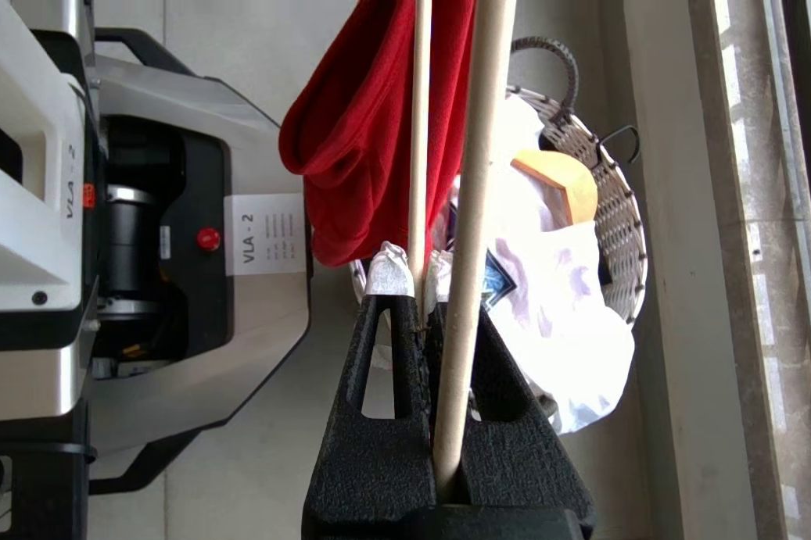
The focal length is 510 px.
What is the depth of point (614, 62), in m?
1.013
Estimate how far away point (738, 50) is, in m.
0.755
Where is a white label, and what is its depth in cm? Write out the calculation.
Position in the image: (266, 219)
Edges: (265, 195), (266, 274)
Apparent size = sqrt((266 - 265)^2 + (274 - 195)^2) = 79 px
Actual size: about 10.1 cm
Distance from the camera = focal length * actual size / apparent size = 510 * 10.1 / 79 = 65.2 cm
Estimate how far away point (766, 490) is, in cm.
69.1
